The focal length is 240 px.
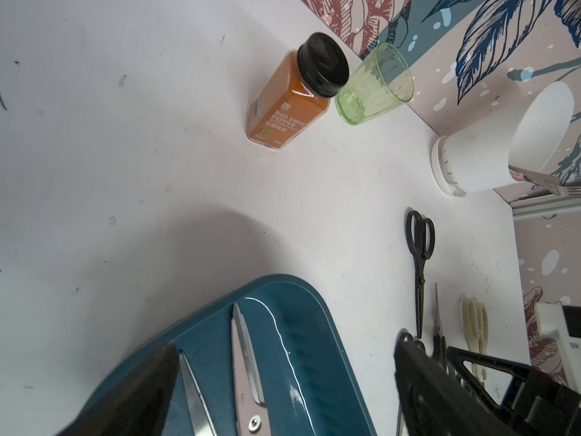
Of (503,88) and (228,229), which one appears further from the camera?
(503,88)

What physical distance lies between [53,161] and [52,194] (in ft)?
0.074

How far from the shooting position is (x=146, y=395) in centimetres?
7.6

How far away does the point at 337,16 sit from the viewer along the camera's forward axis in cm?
40.0

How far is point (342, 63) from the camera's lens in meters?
0.193

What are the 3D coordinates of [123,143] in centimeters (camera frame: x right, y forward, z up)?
(-13.4, 19.3, 5.6)

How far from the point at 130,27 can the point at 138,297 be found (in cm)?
21.7

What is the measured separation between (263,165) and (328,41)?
0.398ft

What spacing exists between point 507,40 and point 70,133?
61.0cm

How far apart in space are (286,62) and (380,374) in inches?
13.18

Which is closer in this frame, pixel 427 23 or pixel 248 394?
pixel 248 394

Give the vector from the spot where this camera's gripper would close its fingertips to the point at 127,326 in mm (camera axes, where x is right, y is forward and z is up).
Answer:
(-115, 78, -24)

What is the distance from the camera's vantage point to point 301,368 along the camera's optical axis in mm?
232

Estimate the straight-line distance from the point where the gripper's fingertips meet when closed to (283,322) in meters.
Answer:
0.140

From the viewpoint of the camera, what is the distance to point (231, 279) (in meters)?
0.222

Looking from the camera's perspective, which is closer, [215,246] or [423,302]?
[215,246]

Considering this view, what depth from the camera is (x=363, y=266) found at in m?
0.321

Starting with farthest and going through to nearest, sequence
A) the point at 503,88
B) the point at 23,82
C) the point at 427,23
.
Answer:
1. the point at 503,88
2. the point at 427,23
3. the point at 23,82

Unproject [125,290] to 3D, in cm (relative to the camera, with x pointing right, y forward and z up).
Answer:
(-12.1, 17.8, -4.9)

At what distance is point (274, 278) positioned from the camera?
0.172 meters

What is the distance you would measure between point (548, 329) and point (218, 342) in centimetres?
31.9

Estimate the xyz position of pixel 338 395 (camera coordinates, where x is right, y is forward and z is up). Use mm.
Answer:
(40, 206, -138)

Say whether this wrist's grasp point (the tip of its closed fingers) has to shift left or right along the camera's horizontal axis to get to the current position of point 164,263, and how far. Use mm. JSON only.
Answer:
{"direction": "left", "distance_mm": 99}

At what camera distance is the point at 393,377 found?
0.315 metres

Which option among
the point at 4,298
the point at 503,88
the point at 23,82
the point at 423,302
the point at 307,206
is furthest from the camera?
the point at 503,88

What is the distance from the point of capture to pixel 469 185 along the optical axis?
449 millimetres

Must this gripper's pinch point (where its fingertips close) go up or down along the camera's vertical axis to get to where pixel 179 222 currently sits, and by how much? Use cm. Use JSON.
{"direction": "up", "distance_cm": 4.5}
